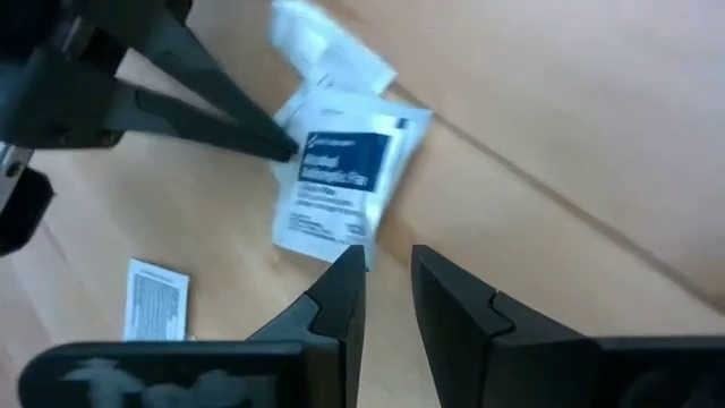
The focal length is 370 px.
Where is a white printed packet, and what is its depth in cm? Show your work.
Pixel: (358, 132)
Opposite edges: (318, 258), (367, 96)
Span in the image = √((367 − 318)² + (258 − 96)²) = 169 px
Physical span ≈ 5.9 cm
Distance = focal length × physical span ÷ span in the image = 370 × 5.9 ÷ 169 = 12.9 cm
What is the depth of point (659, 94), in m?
0.09
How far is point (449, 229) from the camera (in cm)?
11.4
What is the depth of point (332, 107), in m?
0.13
